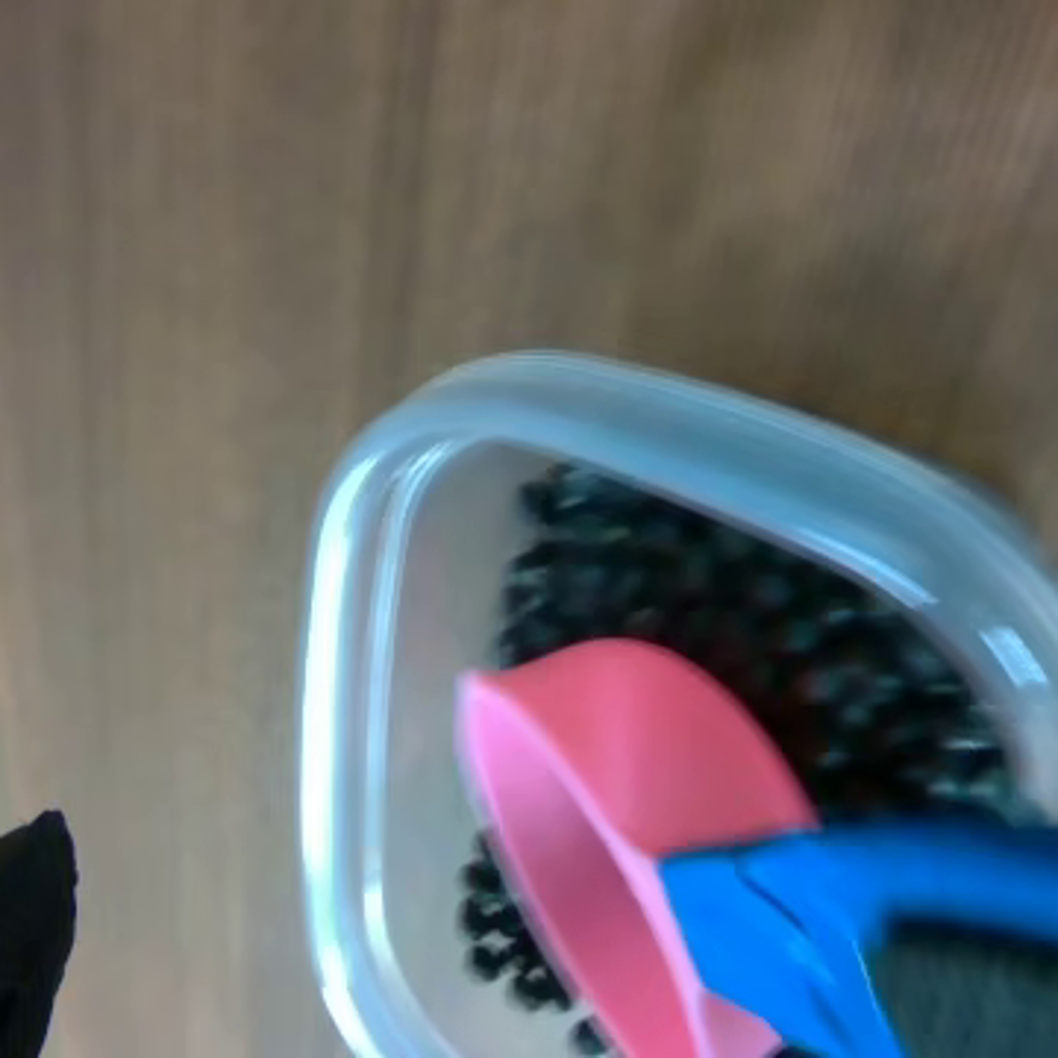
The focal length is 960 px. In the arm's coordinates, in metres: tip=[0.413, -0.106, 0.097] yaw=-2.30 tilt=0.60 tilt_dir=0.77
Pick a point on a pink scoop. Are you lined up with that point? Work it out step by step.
Pink scoop: at (627, 774)
Where the gripper would land if it went straight down: (793, 611)
Offset right in the image ≈ -0.011 m
Offset up in the image ≈ -0.016 m
Image right, in the arm's axes = (cos(yaw), sin(yaw)) = (cos(-2.30), sin(-2.30)) = (-0.666, -0.746)
Image up, in the arm's axes = (-sin(yaw), cos(yaw)) = (0.746, -0.666)
Move = offset right × image right + offset up × image up = -0.011 × (-0.666, -0.746) + (-0.016) × (0.746, -0.666) = (-0.005, 0.019) m
Target = tip + move = (0.413, -0.106) + (-0.005, 0.019) = (0.408, -0.087) m
Length of the move = √((-0.005)² + 0.019²) = 0.01965 m
Lined up (within 0.02 m)? 0.01965 < 0.02, so yes
